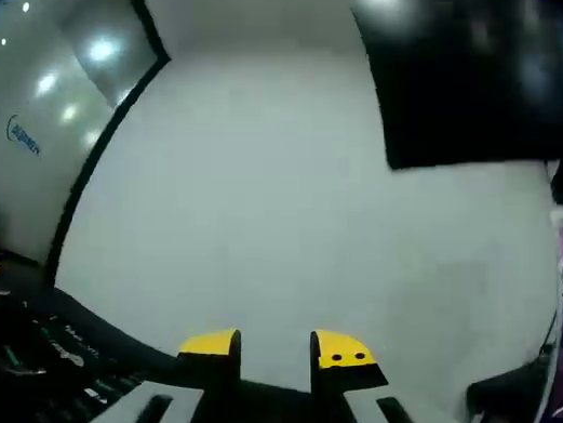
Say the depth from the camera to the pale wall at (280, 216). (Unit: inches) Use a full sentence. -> The photo places the pale wall at (280, 216) at a depth of 30.1 in.
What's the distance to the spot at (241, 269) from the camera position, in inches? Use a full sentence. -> In camera coordinates, the spot at (241, 269) has a depth of 27.5 in.
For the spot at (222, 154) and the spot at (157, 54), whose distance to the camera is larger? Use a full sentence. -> Of the spot at (222, 154) and the spot at (157, 54), the camera is farther from the spot at (157, 54).
